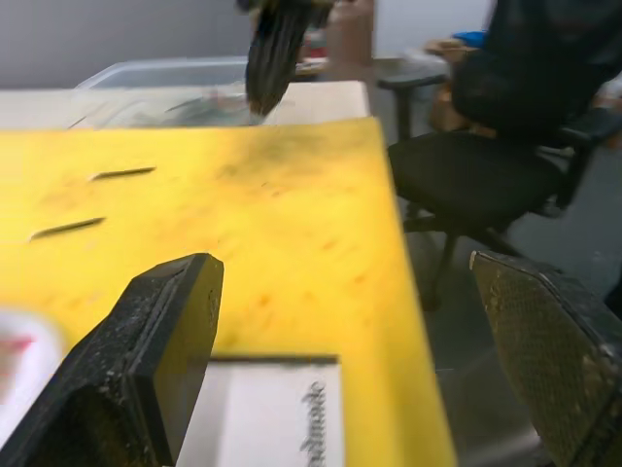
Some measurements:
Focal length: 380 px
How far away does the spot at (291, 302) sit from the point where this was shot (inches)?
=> 8.0 inches
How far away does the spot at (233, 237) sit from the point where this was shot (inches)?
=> 9.9 inches
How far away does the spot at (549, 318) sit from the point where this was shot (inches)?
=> 2.7 inches
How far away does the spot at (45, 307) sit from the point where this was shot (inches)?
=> 8.1 inches
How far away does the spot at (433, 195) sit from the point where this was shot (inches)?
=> 36.1 inches
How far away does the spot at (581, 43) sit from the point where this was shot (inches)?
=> 35.0 inches
